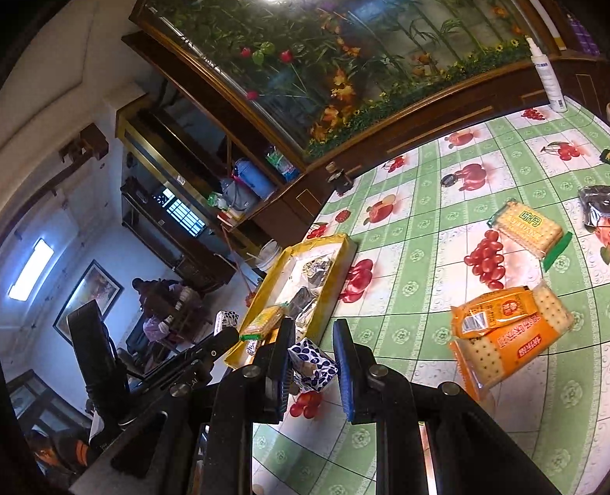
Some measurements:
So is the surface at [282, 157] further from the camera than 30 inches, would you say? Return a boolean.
True
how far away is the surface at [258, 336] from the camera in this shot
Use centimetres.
39.4 centimetres or so.
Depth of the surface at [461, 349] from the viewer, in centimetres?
It's about 17.3 centimetres away.
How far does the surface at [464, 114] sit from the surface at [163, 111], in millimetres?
Approximately 2660 millimetres.
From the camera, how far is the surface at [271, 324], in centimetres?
The surface at [271, 324] sits about 42.2 centimetres away.
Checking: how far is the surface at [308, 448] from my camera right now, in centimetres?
Looks like 21.0 centimetres.
